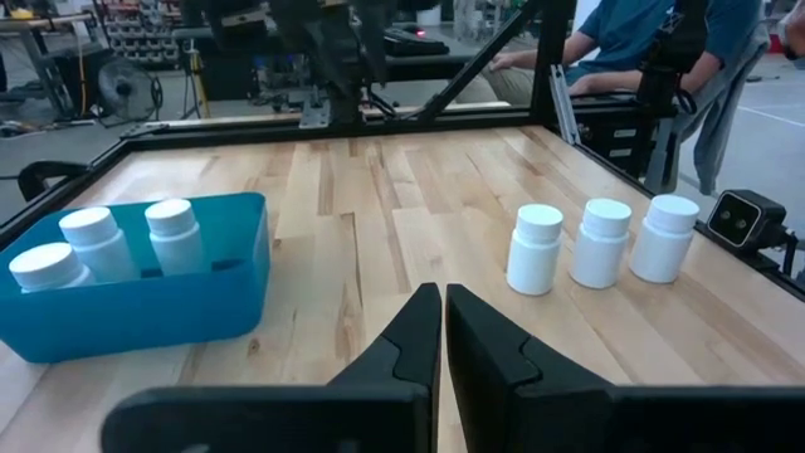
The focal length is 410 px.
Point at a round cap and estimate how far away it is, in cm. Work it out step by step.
Position in the image: (541, 218)
Opposite edges: (517, 219), (560, 227)
Span in pixels = √((560 - 517)² + (227 - 219)²) = 44 px
True span ≈ 3.4 cm
Depth = focal length · true span / span in pixels = 410 · 3.4 / 44 = 31.7 cm
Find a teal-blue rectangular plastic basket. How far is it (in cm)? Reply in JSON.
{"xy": [71, 322], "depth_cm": 27.3}
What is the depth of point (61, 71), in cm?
306.5
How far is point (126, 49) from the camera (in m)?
3.297
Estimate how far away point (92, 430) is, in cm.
25.0
